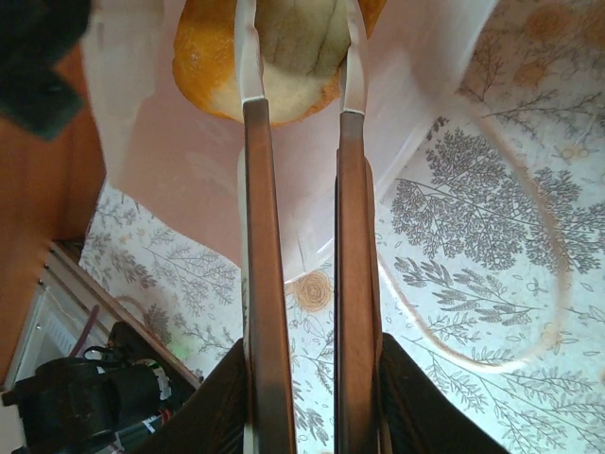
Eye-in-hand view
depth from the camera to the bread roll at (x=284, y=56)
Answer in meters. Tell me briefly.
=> 0.132 meters, roughly.
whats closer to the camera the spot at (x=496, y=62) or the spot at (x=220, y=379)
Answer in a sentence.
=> The spot at (x=220, y=379) is nearer the lens.
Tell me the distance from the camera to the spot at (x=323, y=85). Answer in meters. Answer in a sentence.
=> It's 0.138 meters away.
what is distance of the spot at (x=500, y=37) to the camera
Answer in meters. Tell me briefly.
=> Maybe 0.287 meters.
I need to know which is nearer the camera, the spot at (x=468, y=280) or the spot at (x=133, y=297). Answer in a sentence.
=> The spot at (x=468, y=280) is nearer.
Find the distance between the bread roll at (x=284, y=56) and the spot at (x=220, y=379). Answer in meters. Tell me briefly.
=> Somewhere around 0.110 meters.
